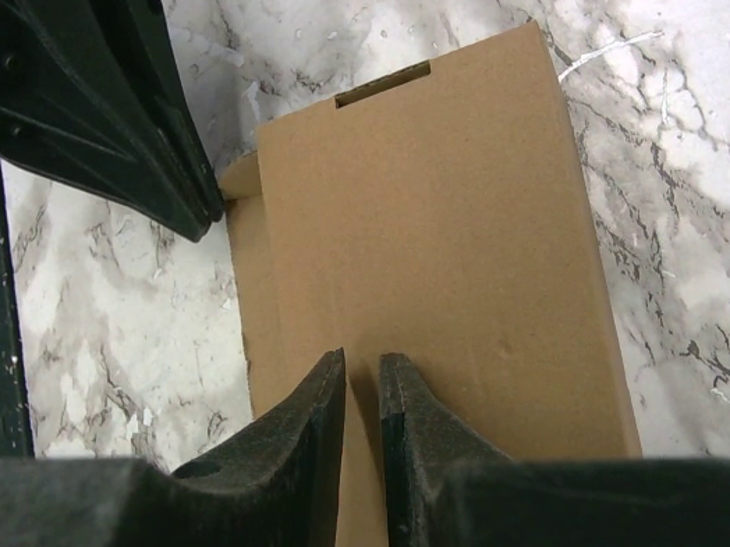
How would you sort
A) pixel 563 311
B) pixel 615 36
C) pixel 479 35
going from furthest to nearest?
pixel 479 35
pixel 615 36
pixel 563 311

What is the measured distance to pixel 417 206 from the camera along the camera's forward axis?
151mm

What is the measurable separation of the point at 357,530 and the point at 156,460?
13.9 centimetres

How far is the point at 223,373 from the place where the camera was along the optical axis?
0.240 m

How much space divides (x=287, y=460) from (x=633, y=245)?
141 millimetres

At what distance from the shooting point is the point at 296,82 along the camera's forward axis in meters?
0.238

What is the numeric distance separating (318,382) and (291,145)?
0.083 meters

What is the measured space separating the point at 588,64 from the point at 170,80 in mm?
145

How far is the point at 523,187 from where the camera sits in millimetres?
139

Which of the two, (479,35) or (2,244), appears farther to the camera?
(2,244)

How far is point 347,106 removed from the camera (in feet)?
0.535

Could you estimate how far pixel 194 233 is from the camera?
8.44 inches

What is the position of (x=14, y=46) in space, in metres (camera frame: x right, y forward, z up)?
(-0.112, 0.182, 0.073)

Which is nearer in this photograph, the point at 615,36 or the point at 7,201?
the point at 615,36

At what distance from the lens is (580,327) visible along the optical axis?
0.130 m

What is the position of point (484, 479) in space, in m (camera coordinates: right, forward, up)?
(0.007, 0.033, -0.013)

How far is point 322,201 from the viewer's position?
6.48 inches

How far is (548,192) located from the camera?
136 mm

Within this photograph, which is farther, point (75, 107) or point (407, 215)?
point (75, 107)

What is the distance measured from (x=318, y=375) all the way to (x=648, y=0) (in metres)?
0.163

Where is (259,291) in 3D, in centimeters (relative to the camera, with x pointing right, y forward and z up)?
(-4.2, 22.5, -0.7)

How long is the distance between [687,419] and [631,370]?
0.021 metres

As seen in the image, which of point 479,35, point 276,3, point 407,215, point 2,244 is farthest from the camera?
point 2,244
